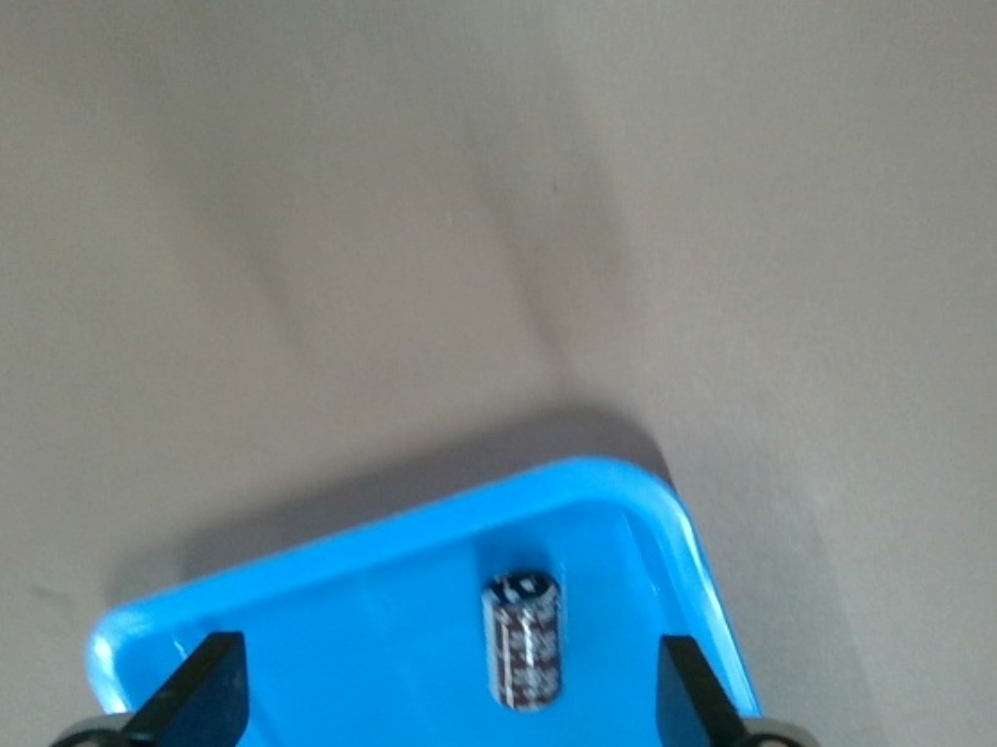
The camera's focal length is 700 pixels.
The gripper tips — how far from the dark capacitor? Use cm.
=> Roughly 10.3 centimetres.
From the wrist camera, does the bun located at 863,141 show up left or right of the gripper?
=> I can't find the bun in this picture.
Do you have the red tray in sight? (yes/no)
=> No.
